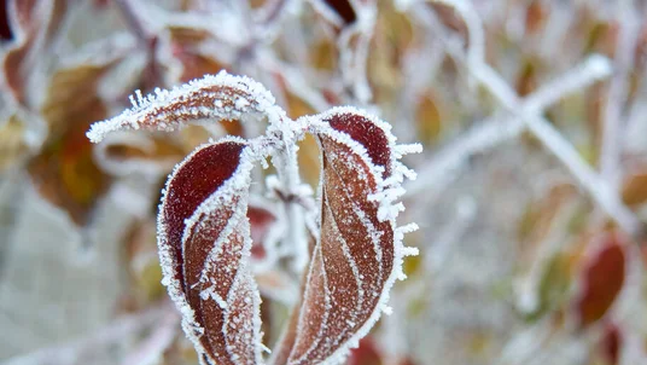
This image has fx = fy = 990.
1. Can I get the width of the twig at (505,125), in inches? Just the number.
0.2
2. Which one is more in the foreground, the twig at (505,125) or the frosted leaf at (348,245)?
frosted leaf
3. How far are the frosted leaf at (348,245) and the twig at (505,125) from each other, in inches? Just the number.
4.4
